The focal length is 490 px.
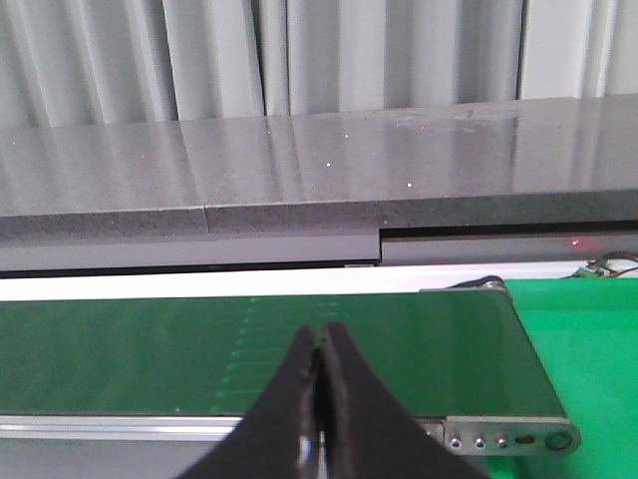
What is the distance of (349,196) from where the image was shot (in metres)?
0.615

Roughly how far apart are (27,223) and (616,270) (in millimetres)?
728

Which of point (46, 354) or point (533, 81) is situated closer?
point (46, 354)

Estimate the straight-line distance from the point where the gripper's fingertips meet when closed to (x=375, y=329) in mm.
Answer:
290

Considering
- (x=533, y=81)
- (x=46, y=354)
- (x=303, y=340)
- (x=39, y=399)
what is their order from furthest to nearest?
(x=533, y=81)
(x=46, y=354)
(x=39, y=399)
(x=303, y=340)

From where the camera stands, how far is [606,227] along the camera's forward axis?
61.2 centimetres

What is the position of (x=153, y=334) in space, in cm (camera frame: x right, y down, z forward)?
(-13.7, 9.0, 41.6)

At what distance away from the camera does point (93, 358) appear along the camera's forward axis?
0.393 m

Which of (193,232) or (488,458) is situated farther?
(193,232)

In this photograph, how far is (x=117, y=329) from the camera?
0.427m

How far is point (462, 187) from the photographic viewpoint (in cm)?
61.1

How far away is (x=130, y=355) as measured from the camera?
1.287 ft

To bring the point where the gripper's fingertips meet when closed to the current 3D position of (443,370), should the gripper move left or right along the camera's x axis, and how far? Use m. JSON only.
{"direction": "right", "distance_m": 0.087}

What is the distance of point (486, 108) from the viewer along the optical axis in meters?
1.048

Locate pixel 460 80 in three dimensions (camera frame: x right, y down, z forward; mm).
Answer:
(327, -334, 1119)

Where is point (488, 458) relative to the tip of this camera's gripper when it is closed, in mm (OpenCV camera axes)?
(111, 119, 209)

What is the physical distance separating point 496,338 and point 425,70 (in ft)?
2.888

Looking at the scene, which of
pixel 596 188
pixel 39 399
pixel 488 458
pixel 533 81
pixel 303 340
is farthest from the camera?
pixel 533 81

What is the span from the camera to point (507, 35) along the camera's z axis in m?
1.072

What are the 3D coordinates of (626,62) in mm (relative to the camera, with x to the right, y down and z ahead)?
(670, -357, 1066)

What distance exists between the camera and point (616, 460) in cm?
34.8

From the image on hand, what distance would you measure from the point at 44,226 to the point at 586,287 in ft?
2.122

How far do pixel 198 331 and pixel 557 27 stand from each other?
1.020m

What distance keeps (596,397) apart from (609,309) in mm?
138

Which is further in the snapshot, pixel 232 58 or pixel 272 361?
pixel 232 58

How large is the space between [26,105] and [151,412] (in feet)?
3.844

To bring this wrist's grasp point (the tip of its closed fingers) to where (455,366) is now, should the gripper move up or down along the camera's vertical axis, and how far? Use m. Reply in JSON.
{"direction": "down", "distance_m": 0.067}
